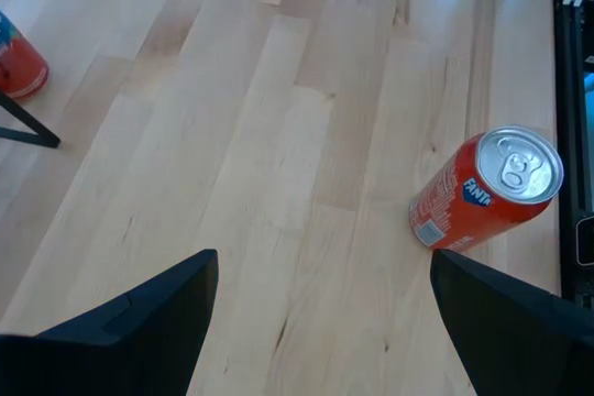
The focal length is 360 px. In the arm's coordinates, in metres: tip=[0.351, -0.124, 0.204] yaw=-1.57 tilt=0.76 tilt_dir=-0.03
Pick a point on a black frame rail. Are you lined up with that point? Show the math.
Black frame rail: pixel (46, 139)
Going straight down, the gripper lands at: (294, 322)
Error right in the image ≈ -0.249 m
Error up in the image ≈ 0.172 m
Image right, in the arm's axes = (cos(yaw), sin(yaw)) = (cos(-1.57), sin(-1.57)) = (0.001, -1.000)
Image up, in the arm's axes = (-sin(yaw), cos(yaw)) = (1.000, 0.001)
Move = error right × image right + error up × image up = -0.249 × (0.001, -1.000) + 0.172 × (1.000, 0.001) = (0.172, 0.249) m
Goal = tip + move = (0.351, -0.124) + (0.172, 0.249) = (0.523, 0.125) m
Distance to move = √(0.172² + 0.249²) = 0.303 m
Lined up (within 0.02 m)? 0.303 ≥ 0.02, so no
